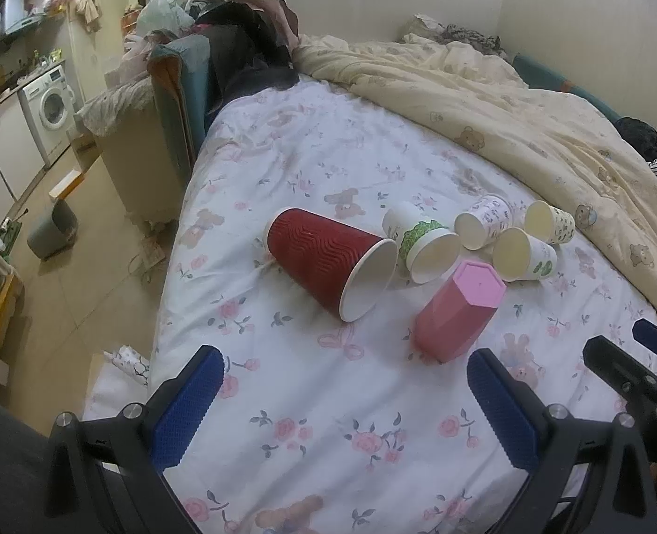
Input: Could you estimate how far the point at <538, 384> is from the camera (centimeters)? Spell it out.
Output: twenty-three centimetres
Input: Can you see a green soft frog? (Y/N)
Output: N
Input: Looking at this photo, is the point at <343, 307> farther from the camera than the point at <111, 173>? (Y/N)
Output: N
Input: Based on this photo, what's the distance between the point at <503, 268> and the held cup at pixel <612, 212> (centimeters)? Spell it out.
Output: held cup not visible
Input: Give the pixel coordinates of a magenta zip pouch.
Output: not in frame
